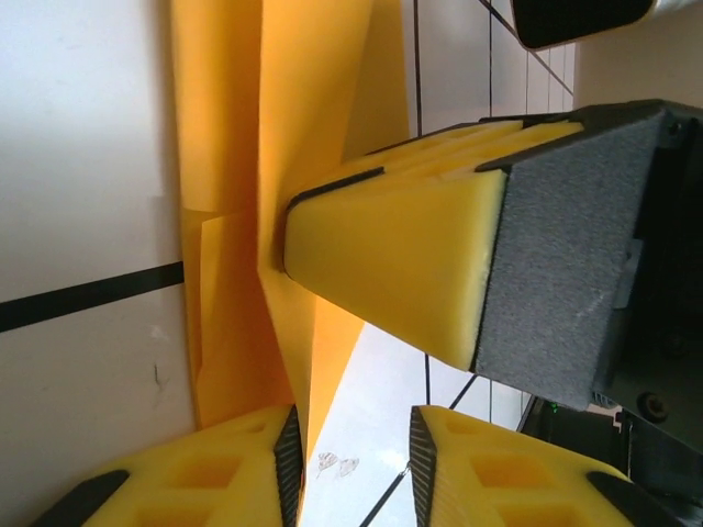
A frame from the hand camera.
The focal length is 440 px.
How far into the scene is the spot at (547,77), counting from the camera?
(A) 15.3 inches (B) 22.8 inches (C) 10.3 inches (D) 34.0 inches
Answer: A
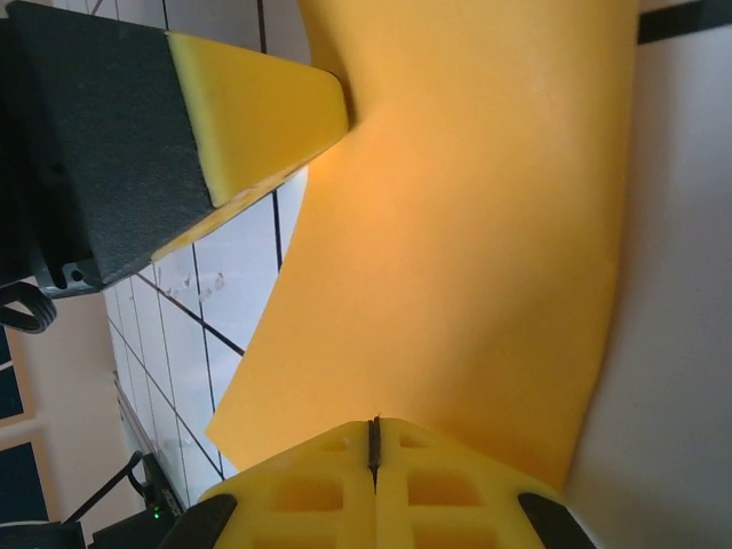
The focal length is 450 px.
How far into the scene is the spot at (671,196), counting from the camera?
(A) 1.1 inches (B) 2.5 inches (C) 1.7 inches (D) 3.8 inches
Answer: B
